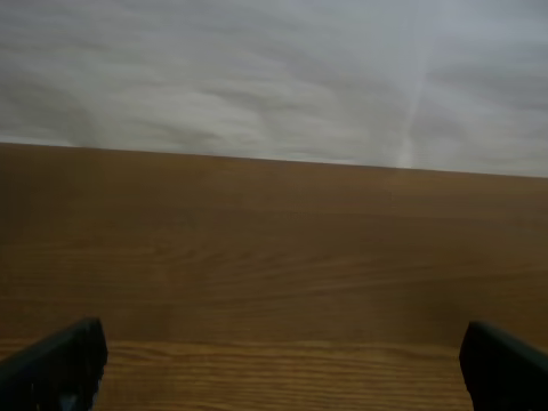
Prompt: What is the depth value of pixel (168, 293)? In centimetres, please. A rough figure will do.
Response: 35

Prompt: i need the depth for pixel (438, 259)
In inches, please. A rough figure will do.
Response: 17

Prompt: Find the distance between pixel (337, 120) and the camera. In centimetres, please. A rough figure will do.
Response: 61

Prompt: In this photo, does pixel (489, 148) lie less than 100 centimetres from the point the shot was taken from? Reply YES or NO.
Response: YES

